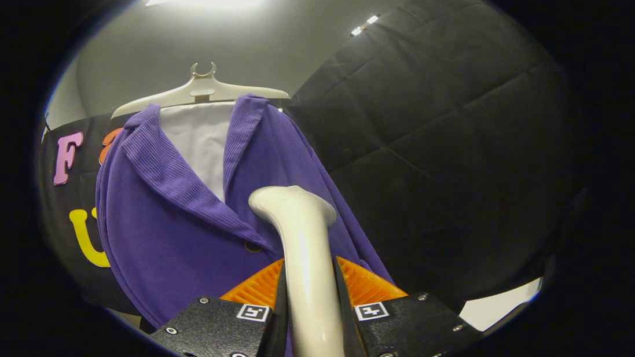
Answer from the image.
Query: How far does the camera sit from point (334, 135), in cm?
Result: 82.3cm.
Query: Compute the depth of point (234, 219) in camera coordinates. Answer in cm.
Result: 17.8cm.
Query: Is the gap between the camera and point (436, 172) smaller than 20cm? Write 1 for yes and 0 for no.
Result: 0
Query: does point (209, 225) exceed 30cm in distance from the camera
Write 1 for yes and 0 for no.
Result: 0
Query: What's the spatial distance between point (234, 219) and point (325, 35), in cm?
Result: 219.5cm.
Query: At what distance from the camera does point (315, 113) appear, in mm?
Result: 907mm.
